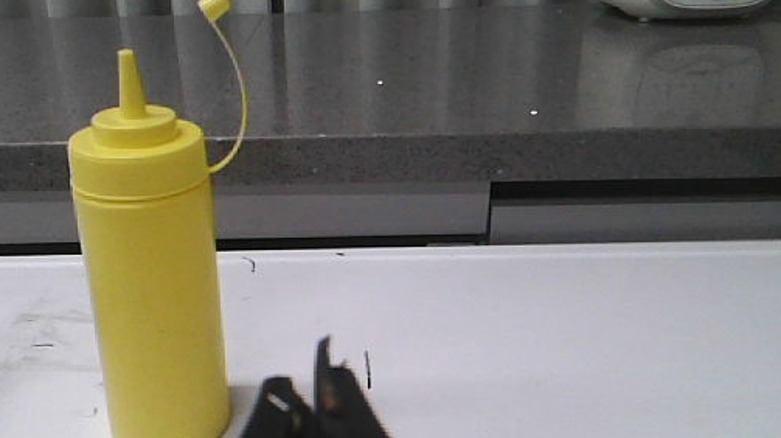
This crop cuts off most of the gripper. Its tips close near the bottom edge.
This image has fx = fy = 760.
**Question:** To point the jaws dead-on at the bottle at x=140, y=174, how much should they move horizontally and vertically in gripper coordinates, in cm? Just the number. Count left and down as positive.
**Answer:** 7.1, 2.4

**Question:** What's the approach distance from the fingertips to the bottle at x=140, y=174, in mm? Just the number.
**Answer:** 213

